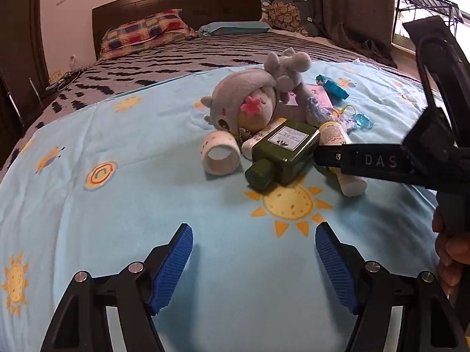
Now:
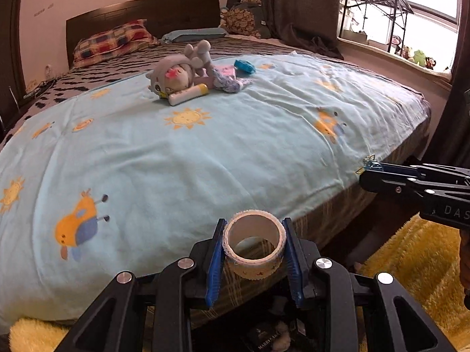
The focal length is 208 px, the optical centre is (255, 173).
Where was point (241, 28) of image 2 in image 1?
[285, 23]
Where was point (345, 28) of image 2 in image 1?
[396, 32]
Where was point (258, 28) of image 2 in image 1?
[304, 24]
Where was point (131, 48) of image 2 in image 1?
[165, 39]
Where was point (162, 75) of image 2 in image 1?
[235, 107]
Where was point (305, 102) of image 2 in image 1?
hidden
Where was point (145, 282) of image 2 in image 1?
on the gripper
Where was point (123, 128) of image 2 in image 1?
[172, 209]
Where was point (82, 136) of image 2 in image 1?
[101, 207]
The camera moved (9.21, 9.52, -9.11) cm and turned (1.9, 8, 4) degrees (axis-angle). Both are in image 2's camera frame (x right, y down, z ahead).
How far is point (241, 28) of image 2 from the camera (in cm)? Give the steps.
In image 1: (285, 23)
Lens distortion: too large to triangulate
Depth ≈ 152.7 cm
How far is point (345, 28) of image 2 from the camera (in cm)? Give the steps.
In image 1: (396, 32)
Lens distortion: too large to triangulate
Depth ≈ 124.5 cm
